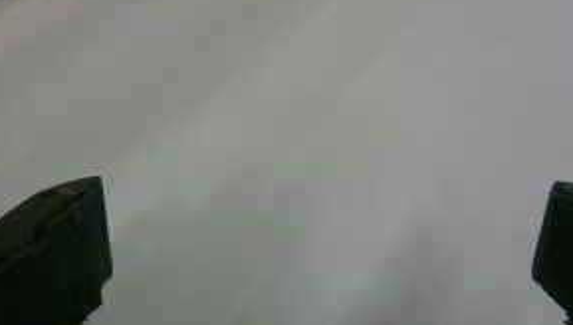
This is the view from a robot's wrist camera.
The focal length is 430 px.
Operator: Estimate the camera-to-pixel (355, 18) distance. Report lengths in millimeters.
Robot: Approximately 222 mm.
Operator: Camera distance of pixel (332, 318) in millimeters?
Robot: Approximately 136 mm.
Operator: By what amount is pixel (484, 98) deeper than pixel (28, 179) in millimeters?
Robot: Approximately 38 mm.
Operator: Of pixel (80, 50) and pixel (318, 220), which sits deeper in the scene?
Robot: Pixel (80, 50).
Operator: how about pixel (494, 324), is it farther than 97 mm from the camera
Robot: Yes.
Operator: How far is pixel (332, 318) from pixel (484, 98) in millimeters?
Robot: Approximately 124 mm.
